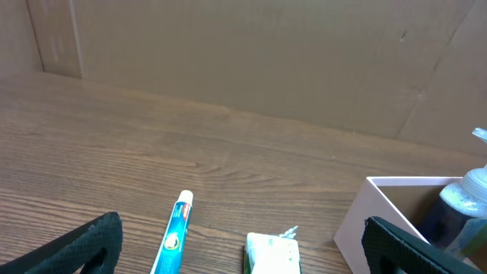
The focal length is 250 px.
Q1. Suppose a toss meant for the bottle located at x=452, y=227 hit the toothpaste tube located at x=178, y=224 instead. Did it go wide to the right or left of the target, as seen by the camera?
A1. left

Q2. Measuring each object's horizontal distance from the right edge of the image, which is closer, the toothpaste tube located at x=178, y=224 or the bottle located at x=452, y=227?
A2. the bottle

